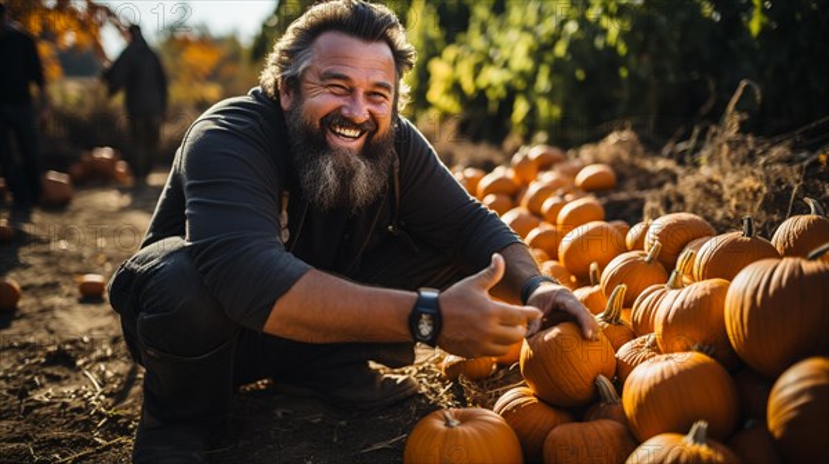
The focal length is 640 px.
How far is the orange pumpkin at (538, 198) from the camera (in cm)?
457.8
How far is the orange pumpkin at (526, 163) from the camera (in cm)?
534.0
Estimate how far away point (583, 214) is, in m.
3.949
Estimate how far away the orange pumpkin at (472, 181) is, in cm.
540.2
